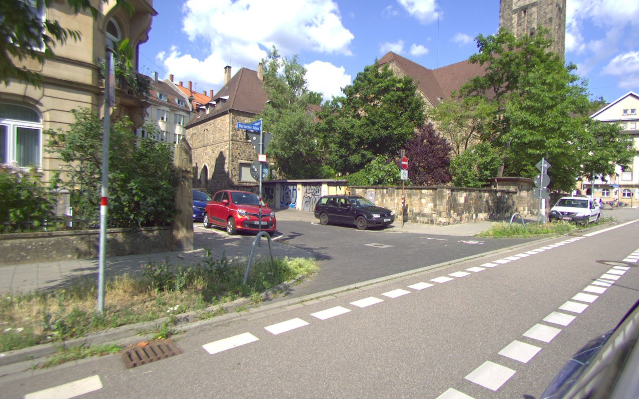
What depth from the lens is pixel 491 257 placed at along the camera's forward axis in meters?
8.33

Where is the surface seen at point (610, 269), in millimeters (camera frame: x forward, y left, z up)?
(6994, -6257, -1500)

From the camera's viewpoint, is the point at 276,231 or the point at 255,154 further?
the point at 255,154

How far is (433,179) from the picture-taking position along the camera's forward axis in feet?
87.3

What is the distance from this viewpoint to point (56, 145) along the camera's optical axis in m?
7.24

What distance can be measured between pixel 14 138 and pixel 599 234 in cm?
2164

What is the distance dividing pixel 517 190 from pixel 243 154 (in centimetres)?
2479

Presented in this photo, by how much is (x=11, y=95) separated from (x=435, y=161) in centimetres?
2090

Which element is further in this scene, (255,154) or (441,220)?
(255,154)

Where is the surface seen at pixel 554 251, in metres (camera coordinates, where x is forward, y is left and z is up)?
(9.33, -6.75, -1.51)

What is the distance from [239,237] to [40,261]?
5.12 metres

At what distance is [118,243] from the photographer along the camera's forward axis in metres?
7.13

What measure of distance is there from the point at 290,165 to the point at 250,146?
4.86 m

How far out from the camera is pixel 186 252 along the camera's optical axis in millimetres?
7686

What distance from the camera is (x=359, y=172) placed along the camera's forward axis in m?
20.7

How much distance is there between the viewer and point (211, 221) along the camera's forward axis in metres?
13.0

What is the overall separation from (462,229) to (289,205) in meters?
15.1

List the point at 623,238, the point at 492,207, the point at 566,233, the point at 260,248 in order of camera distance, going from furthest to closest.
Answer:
the point at 492,207
the point at 566,233
the point at 623,238
the point at 260,248

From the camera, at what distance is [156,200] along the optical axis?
8.05 metres

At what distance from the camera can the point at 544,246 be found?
33.4 feet

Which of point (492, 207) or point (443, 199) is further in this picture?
point (492, 207)

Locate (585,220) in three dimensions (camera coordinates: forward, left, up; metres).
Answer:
(15.76, -12.90, -1.15)

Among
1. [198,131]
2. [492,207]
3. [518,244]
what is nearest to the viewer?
[518,244]
